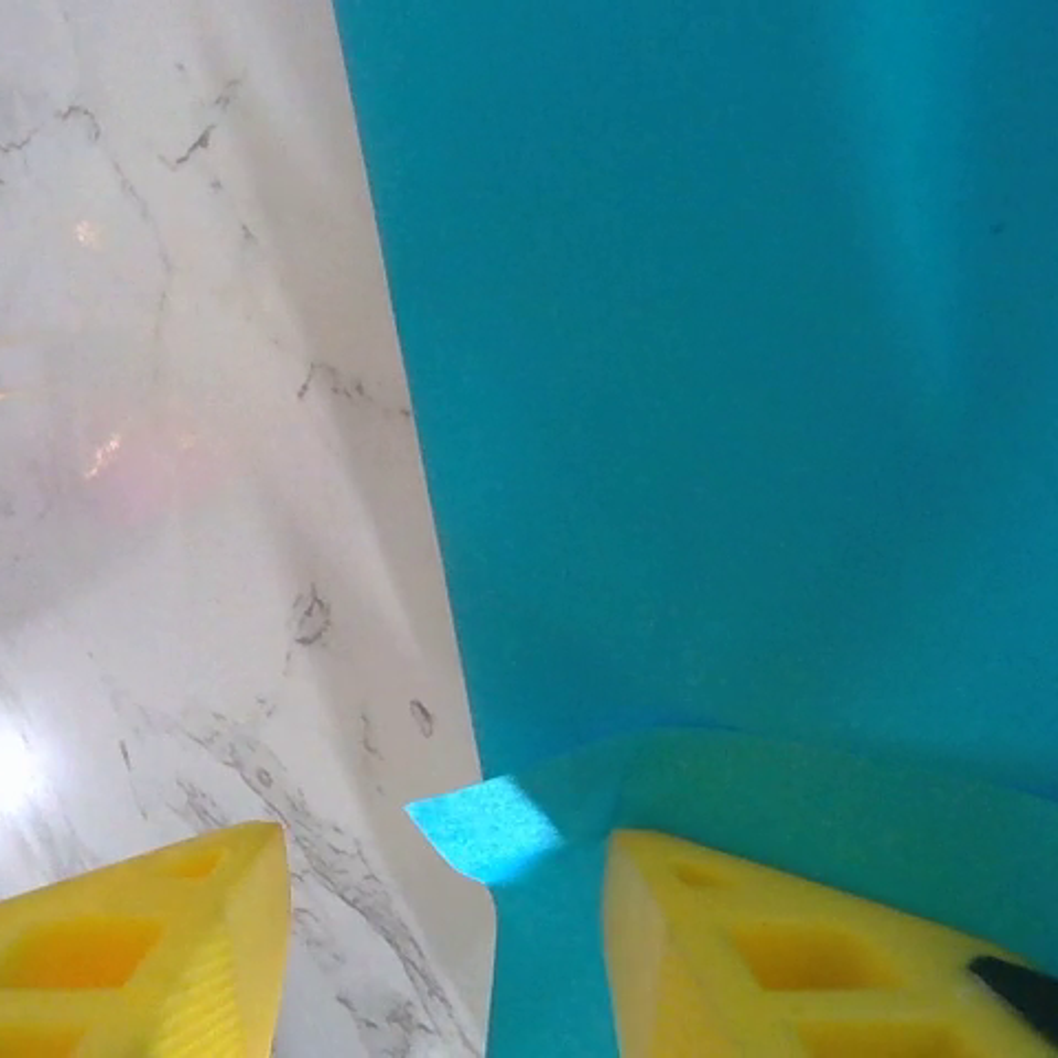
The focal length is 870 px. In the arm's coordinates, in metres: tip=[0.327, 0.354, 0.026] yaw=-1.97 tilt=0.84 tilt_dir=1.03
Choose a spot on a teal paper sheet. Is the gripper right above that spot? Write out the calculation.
Teal paper sheet: at (1010, 869)
Going straight down, the gripper lands at: (477, 854)
Offset right in the picture ≈ 0.047 m
Offset up in the picture ≈ 0.021 m
Picture right, in the arm's axes = (cos(yaw), sin(yaw)) = (cos(-1.97), sin(-1.97)) = (-0.389, -0.921)
Picture up, in the arm's axes = (-sin(yaw), cos(yaw)) = (0.921, -0.389)
Move = offset right · picture right + offset up · picture up = 0.047 · (-0.389, -0.921) + 0.021 · (0.921, -0.389) = (0.001, -0.051) m
New position = tip + move = (0.327, 0.354) + (0.001, -0.051) = (0.328, 0.303) m
Distance to move = √(0.001² + (-0.051)²) = 0.051 m
Lined up (within 0.02 m)? 0.051 ≥ 0.02, so no
